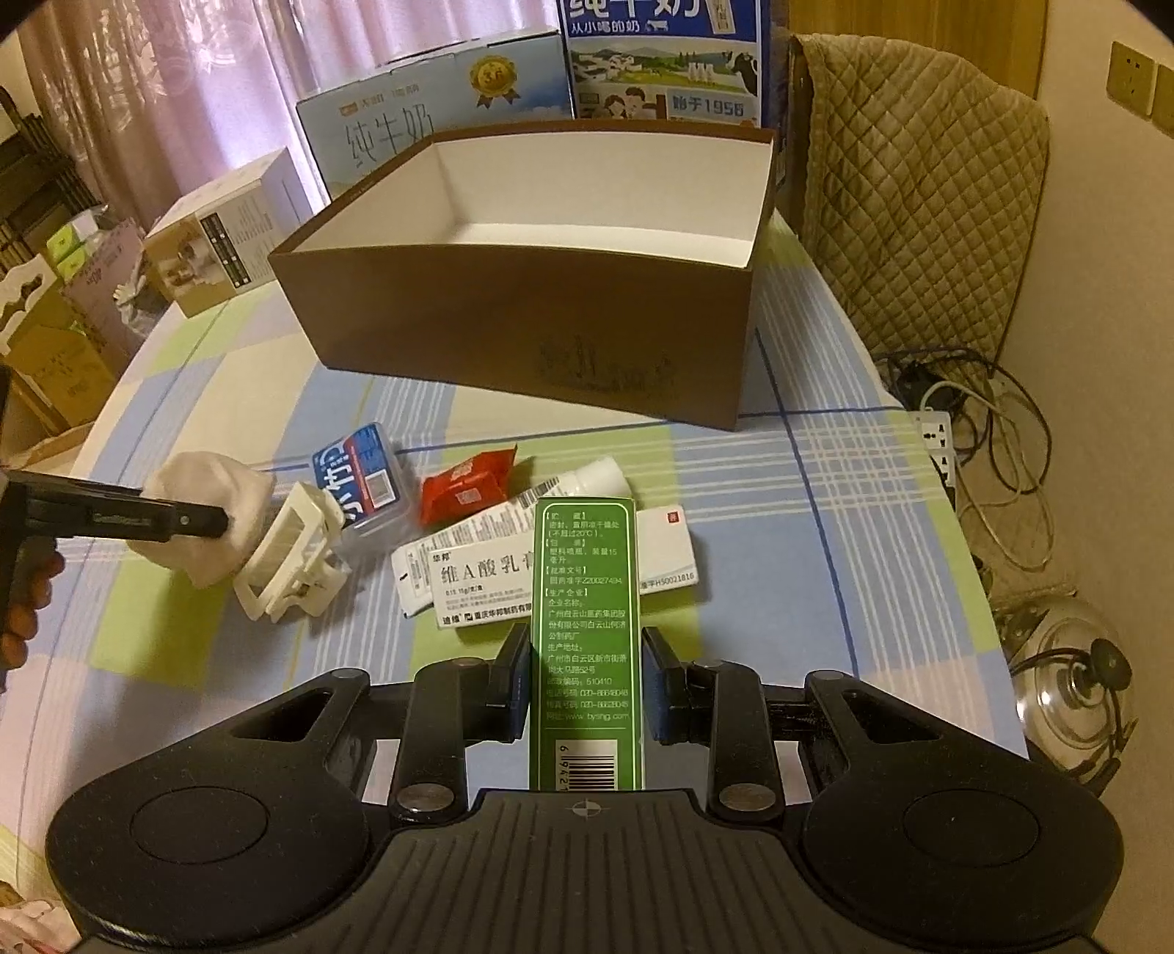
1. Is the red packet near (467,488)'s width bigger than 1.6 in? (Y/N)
N
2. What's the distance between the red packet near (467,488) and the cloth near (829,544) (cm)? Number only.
20.2
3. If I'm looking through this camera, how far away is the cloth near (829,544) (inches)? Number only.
10.9
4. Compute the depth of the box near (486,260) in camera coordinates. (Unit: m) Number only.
0.279
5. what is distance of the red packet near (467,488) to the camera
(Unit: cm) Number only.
30.0
